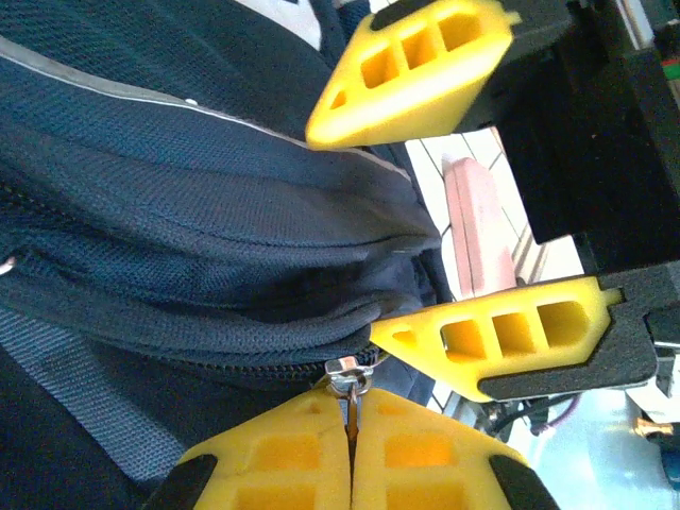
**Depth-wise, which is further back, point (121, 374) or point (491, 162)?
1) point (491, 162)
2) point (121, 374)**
1

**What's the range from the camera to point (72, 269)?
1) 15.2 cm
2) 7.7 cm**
2

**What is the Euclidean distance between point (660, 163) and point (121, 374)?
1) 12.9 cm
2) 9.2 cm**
1

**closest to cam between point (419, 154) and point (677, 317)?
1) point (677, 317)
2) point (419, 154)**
1

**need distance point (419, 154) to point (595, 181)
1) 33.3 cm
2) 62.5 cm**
1

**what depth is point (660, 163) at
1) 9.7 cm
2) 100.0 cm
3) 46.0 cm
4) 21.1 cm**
1

